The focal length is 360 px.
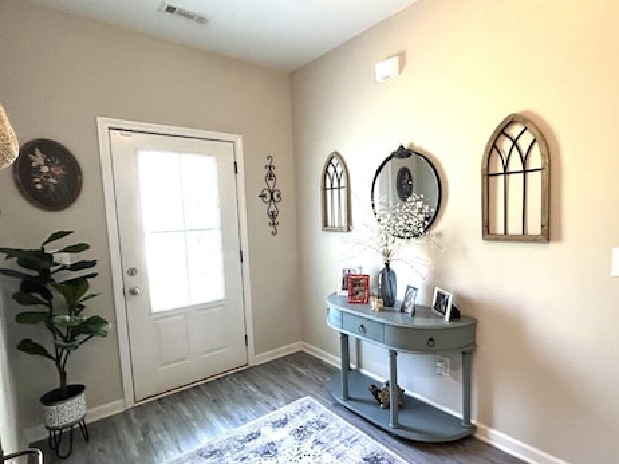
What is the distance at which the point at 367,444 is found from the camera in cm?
207

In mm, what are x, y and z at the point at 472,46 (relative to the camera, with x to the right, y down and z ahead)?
(939, -1059, 1972)

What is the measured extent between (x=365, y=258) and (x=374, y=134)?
0.95 meters

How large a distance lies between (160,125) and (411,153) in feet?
6.17

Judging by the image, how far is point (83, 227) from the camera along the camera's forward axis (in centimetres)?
263

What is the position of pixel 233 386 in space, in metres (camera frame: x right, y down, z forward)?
(-0.60, 1.27, 2.96)

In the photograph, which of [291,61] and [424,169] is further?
[291,61]

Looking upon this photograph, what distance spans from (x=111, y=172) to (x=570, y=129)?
284 centimetres

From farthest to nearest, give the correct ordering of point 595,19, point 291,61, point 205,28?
point 291,61 → point 205,28 → point 595,19

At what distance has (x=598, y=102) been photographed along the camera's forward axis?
1.48 m

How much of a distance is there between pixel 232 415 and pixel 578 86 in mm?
2849

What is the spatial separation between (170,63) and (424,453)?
3209 mm

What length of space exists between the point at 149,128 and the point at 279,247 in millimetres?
1426

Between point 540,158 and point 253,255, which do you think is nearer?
point 540,158

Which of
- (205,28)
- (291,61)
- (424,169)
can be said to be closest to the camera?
(424,169)

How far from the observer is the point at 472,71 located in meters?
1.98

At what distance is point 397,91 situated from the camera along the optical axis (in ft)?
8.01

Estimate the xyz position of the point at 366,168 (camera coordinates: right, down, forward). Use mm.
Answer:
(457, -489, 2741)

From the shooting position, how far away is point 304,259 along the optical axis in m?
3.52

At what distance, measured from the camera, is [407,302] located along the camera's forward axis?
2.25 metres

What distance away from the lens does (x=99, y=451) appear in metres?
2.30

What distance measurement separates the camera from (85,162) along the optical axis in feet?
8.62

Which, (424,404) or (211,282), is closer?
(424,404)
